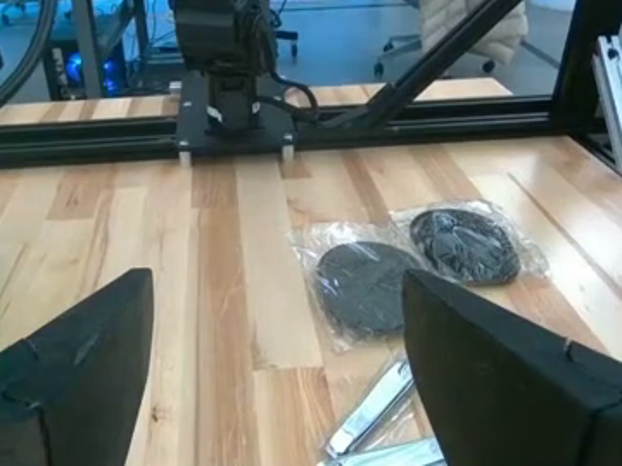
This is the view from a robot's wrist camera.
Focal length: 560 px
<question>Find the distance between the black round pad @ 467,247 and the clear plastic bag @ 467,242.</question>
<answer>6 mm</answer>
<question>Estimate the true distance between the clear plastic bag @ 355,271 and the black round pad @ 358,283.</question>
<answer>14 mm</answer>
